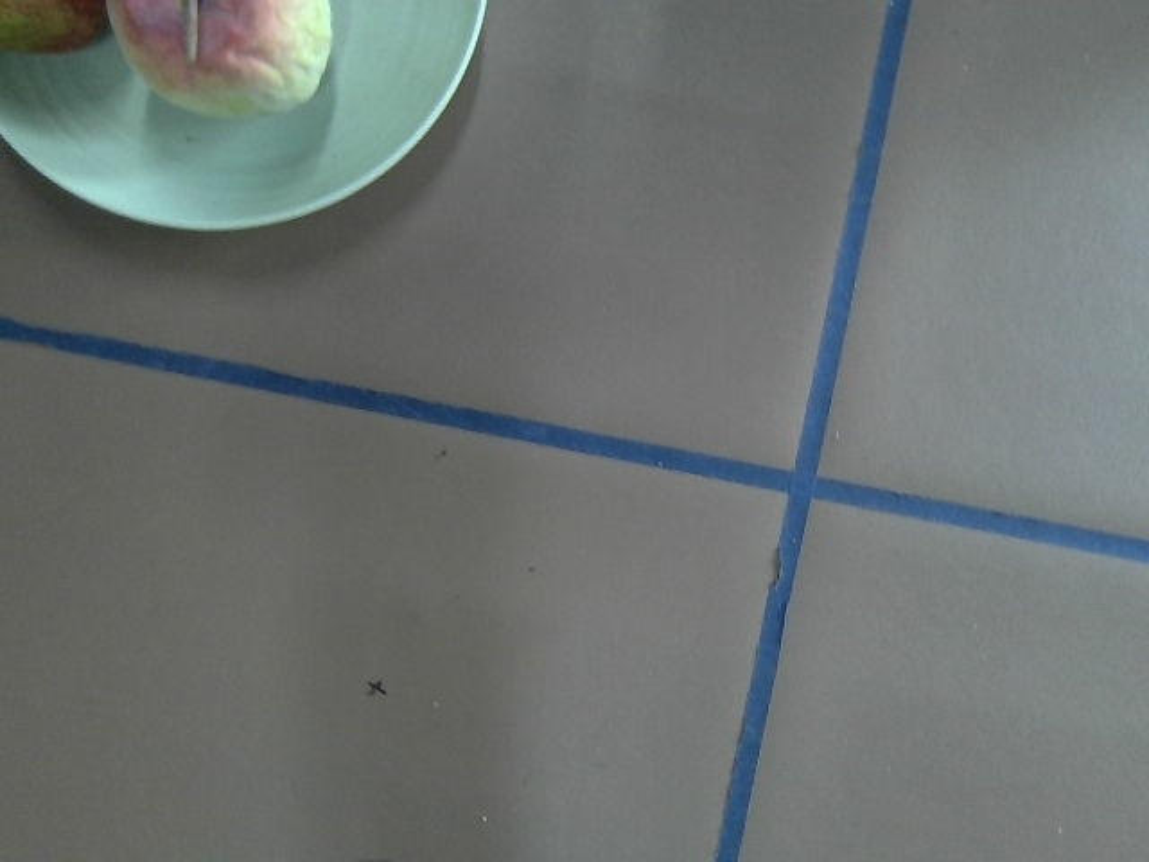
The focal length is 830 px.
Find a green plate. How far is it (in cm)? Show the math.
Position in the image: (146, 160)
Endpoints: (22, 156), (455, 88)
Span in pixels = √((455 − 22)² + (156 − 88)²) = 438 px
True span ≈ 18.0 cm
Distance = focal length × true span ÷ span in pixels = 830 × 18.0 ÷ 438 = 34.1 cm
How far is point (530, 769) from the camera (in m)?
0.367
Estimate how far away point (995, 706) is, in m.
0.368
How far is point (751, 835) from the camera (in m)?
0.367
